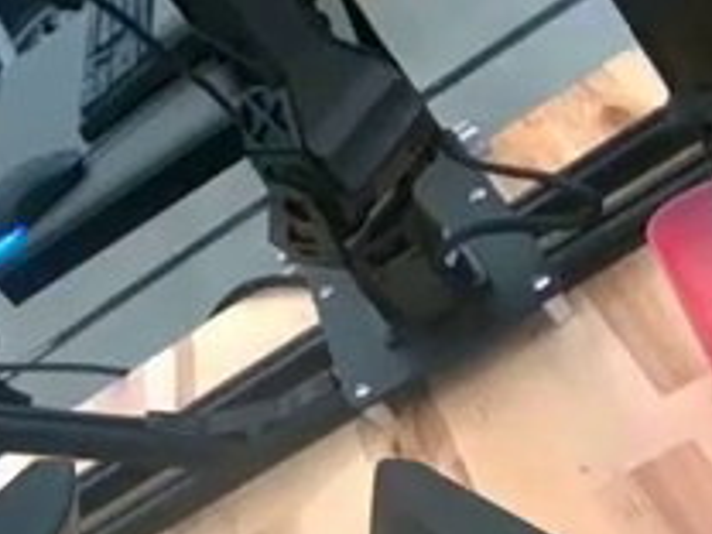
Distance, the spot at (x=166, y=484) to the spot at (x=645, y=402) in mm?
275 millimeters

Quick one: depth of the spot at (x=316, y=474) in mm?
609 millimeters

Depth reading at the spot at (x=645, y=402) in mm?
531 millimeters

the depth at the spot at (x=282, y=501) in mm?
607 millimeters

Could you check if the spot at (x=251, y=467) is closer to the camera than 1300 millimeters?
yes

